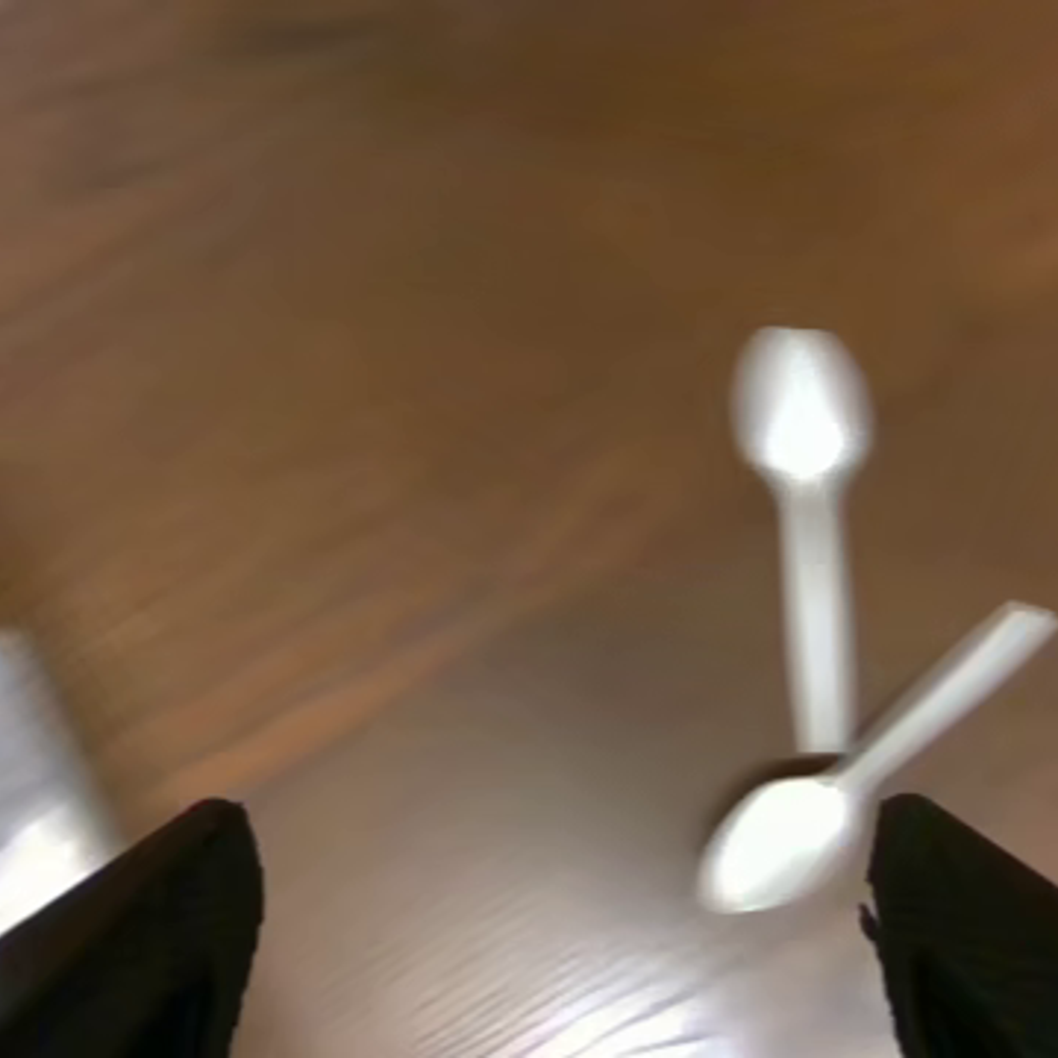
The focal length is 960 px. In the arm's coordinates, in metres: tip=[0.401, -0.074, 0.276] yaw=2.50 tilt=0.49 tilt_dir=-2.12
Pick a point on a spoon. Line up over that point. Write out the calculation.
Spoon: pixel (786, 833)
Going straight down, the gripper lands at: (584, 657)
Error right in the picture ≈ 0.079 m
Error up in the picture ≈ -0.068 m
Picture right, in the arm's axes = (cos(yaw), sin(yaw)) = (cos(2.50), sin(2.50)) = (-0.801, 0.598)
Picture up, in the arm's axes = (-sin(yaw), cos(yaw)) = (-0.598, -0.801)
Move = error right × picture right + error up × picture up = 0.079 × (-0.801, 0.598) + (-0.068) × (-0.598, -0.801) = (-0.023, 0.102) m
Goal = tip + move = (0.401, -0.074) + (-0.023, 0.102) = (0.378, 0.028) m
Distance to move = √((-0.023)² + 0.102²) = 0.105 m
Lined up before moving (within 0.02 m)? 0.105 ≥ 0.02, so no
